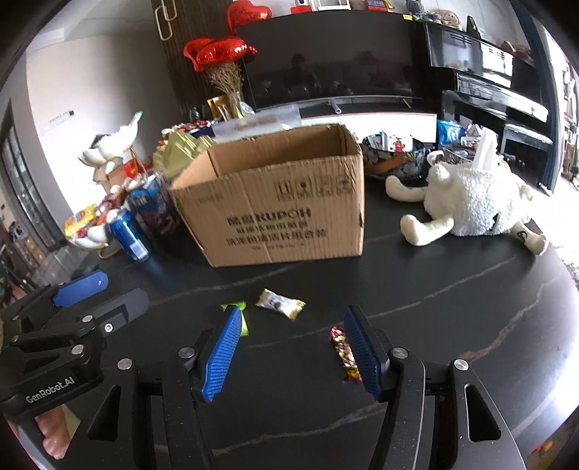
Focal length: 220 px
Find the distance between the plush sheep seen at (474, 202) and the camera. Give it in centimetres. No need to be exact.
Approx. 24 cm.
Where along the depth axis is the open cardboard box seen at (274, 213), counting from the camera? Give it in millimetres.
Approx. 257 mm.
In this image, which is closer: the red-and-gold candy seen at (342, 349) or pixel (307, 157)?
The red-and-gold candy seen at (342, 349).
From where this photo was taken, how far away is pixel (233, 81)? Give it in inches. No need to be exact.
Approx. 46 in.
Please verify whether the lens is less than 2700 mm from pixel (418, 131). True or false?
True.
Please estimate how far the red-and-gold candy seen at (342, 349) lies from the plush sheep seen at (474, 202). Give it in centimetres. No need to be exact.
Approx. 28 cm.
